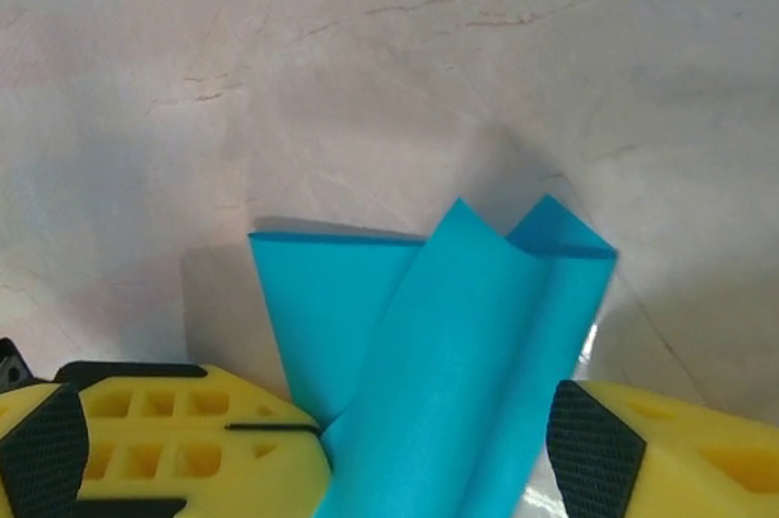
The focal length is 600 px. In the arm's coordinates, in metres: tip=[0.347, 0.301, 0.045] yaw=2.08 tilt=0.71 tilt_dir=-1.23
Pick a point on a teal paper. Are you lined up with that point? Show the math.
Teal paper: at (446, 338)
Where the gripper would land if lowered vertically: (406, 337)
Error right in the picture ≈ 0.009 m
Error up in the picture ≈ 0.004 m
Picture right, in the arm's axes = (cos(yaw), sin(yaw)) = (cos(2.08), sin(2.08)) = (-0.487, 0.873)
Picture up, in the arm's axes = (-sin(yaw), cos(yaw)) = (-0.873, -0.487)
Move = error right × picture right + error up × picture up = 0.009 × (-0.487, 0.873) + 0.004 × (-0.873, -0.487) = (-0.008, 0.006) m
New position = tip + move = (0.347, 0.301) + (-0.008, 0.006) = (0.339, 0.307) m
Distance to move = √((-0.008)² + 0.006²) = 0.010 m
Lined up (within 0.02 m)? 0.010 < 0.02, so yes
